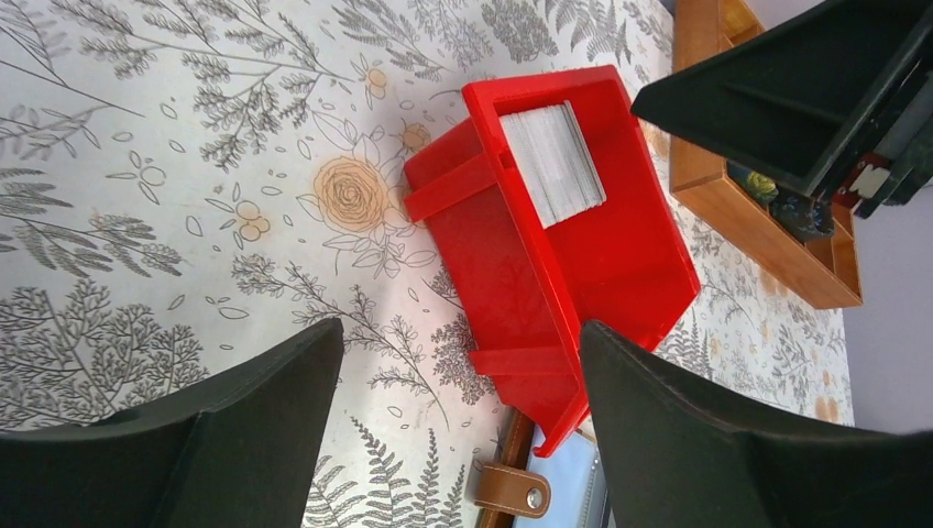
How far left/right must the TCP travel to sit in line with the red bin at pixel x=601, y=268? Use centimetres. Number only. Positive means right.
8.7
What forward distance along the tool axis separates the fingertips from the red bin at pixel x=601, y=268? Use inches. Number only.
4.5
